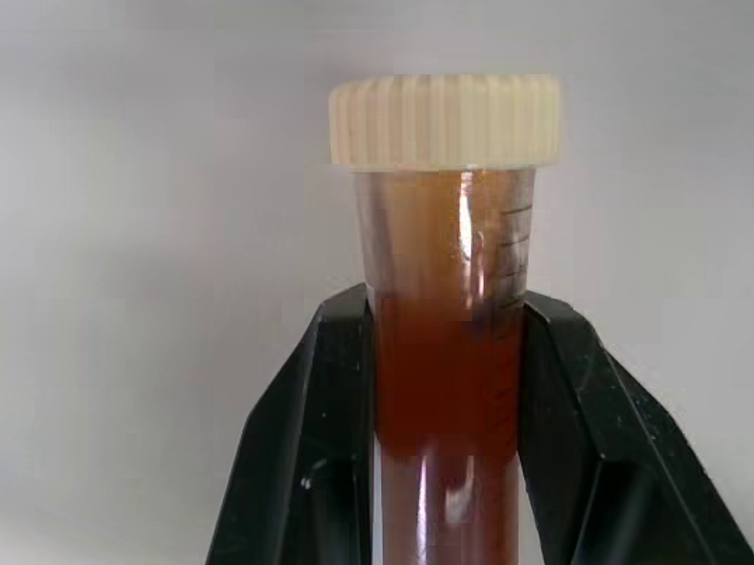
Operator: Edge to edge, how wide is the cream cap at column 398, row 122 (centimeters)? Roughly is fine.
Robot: 1 cm
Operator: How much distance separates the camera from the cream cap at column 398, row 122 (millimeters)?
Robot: 70 mm
